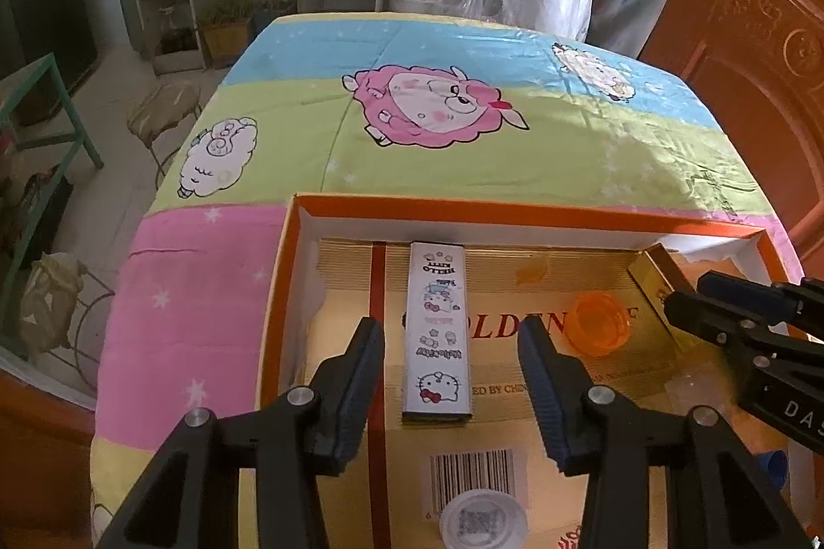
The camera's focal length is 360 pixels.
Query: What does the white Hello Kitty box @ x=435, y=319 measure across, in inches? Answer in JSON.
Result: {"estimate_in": 0.9}
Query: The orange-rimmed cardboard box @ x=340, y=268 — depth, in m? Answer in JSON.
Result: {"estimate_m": 0.158}
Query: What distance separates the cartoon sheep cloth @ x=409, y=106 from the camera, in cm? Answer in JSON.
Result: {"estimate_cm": 24.1}
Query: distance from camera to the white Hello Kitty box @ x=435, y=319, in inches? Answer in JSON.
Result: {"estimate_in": 5.4}
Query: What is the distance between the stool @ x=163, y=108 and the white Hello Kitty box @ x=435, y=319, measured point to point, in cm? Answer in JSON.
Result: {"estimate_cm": 105.7}
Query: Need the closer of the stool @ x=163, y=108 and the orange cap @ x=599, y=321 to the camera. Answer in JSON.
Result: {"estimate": "orange cap"}
